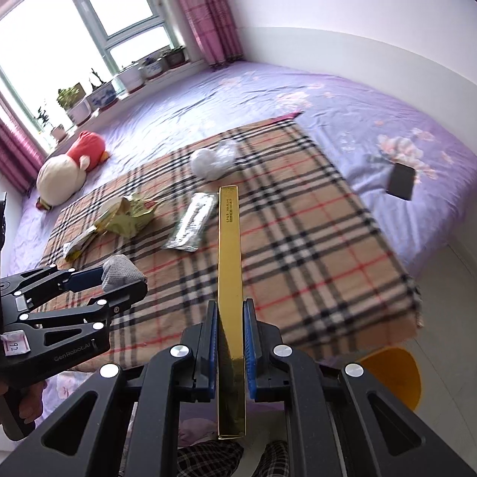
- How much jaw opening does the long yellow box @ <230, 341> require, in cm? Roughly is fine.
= 1
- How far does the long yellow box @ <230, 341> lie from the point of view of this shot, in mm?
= 102
